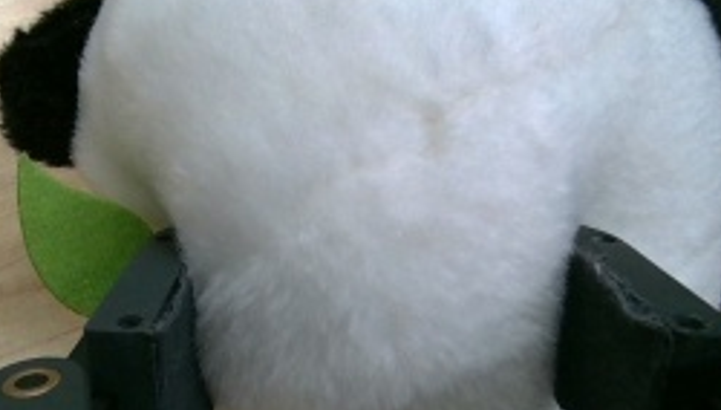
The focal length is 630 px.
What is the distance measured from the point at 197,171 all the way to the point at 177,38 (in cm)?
2.0

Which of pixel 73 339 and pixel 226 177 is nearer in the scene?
pixel 226 177

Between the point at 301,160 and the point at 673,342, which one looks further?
the point at 301,160

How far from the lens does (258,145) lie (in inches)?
3.70

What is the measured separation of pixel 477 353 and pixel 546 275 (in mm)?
15

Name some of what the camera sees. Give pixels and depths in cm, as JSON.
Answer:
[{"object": "green felt leaf", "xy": [76, 238], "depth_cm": 12.7}]

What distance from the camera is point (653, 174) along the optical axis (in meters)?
0.109

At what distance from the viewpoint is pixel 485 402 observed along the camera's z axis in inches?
3.39

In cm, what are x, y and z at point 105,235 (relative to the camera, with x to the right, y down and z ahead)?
(-5.3, 0.6, 12.6)

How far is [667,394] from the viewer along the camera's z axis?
2.70 inches

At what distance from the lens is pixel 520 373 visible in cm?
8.6

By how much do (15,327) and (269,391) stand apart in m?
0.080

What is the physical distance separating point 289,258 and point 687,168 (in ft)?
0.238

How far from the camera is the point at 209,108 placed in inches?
3.76

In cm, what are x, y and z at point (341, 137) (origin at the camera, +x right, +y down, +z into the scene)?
(-0.3, -1.0, 9.2)

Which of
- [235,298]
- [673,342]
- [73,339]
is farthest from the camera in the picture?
[73,339]

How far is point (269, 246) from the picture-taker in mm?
94

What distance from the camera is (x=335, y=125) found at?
0.303 feet
